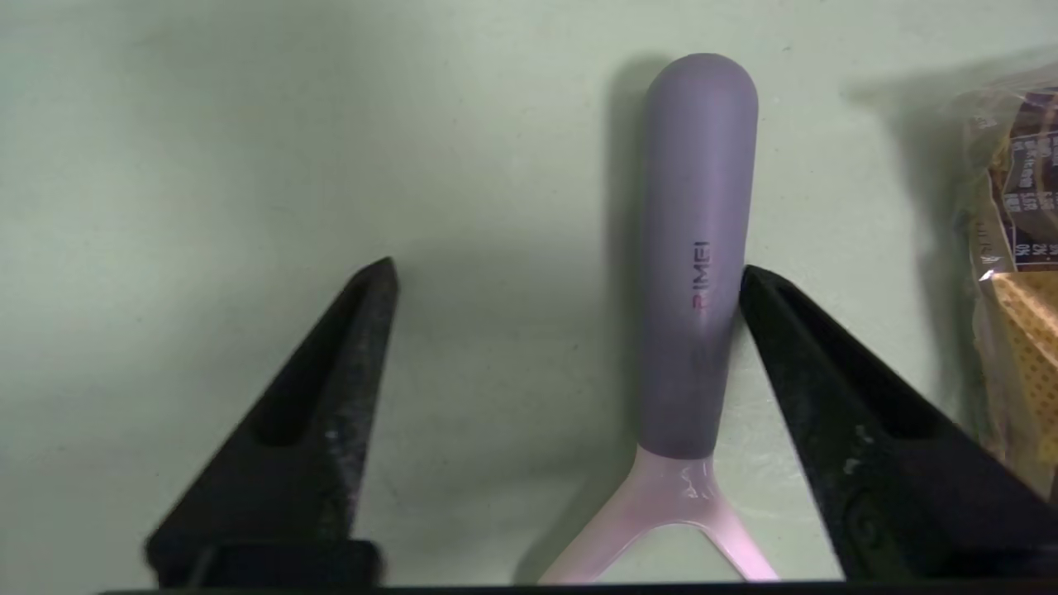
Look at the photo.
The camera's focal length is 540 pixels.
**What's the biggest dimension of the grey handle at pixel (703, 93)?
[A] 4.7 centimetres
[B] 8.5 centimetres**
[B] 8.5 centimetres

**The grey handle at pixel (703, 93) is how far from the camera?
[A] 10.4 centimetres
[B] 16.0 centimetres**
[A] 10.4 centimetres

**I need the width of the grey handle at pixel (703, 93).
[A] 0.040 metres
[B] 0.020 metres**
[B] 0.020 metres

